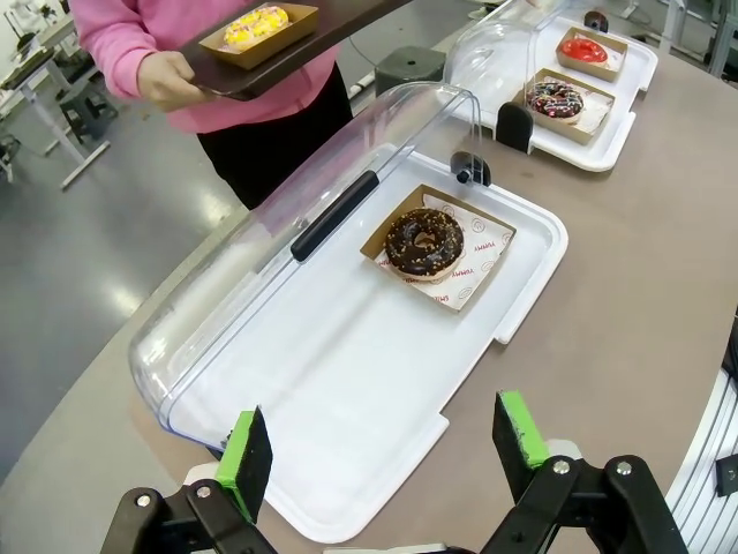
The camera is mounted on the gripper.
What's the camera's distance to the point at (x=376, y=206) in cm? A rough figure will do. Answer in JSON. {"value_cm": 56}
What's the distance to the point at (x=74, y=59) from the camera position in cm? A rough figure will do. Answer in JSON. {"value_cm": 344}
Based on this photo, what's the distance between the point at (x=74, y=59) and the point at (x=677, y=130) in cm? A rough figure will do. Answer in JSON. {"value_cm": 539}
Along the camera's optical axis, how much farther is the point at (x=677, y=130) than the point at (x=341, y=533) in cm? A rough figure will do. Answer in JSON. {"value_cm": 19}
